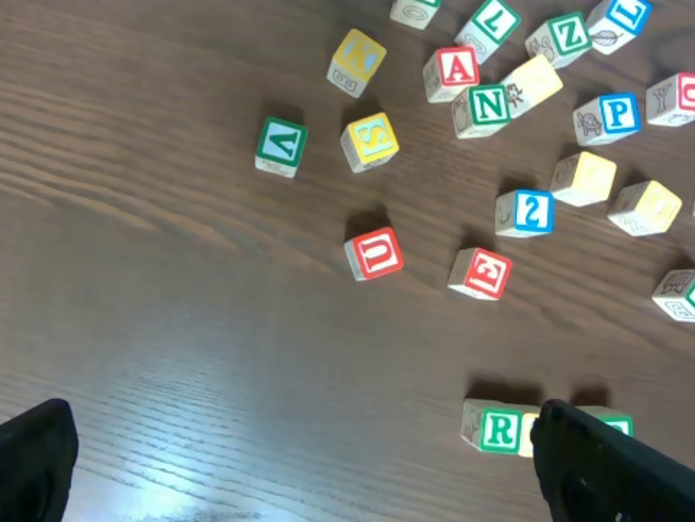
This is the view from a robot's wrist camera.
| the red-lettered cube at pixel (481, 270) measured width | 3.7 centimeters |
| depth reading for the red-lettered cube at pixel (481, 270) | 33.4 centimeters |
